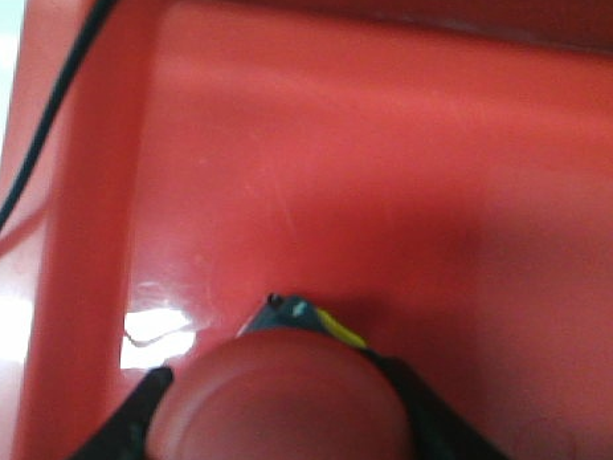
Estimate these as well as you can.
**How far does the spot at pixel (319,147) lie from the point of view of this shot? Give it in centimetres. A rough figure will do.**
17 centimetres or so.

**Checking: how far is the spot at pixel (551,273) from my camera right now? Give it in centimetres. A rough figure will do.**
Depth: 18 centimetres.

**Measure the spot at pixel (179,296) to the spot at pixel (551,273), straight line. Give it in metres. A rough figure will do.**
I get 0.10 metres.

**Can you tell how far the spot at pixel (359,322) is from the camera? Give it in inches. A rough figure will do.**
7 inches from the camera.

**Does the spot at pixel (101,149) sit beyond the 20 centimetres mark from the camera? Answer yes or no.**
No.

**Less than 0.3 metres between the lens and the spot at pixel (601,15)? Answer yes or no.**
Yes.

